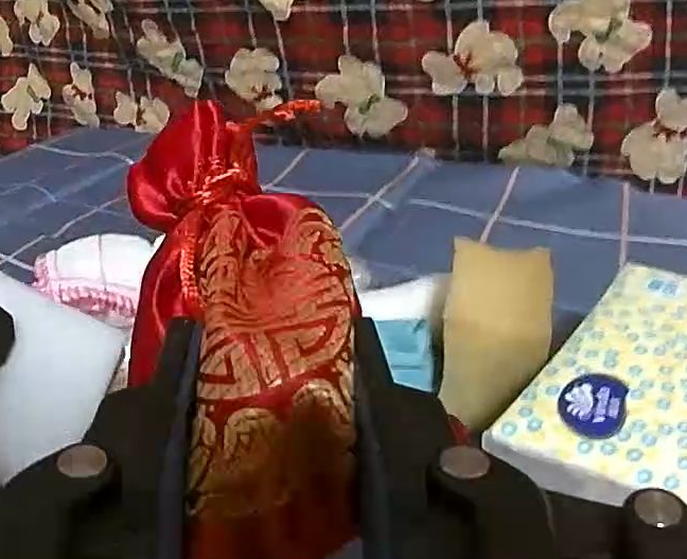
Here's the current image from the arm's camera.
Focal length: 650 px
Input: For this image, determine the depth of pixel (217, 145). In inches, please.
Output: ~5.9 in
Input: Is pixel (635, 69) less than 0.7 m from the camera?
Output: yes
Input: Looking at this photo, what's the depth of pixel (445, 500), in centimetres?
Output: ~8.2 cm
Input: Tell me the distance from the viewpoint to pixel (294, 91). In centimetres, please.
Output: ~53.8 cm
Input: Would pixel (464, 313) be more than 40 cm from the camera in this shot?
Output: no
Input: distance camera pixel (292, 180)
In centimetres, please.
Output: ~50.3 cm
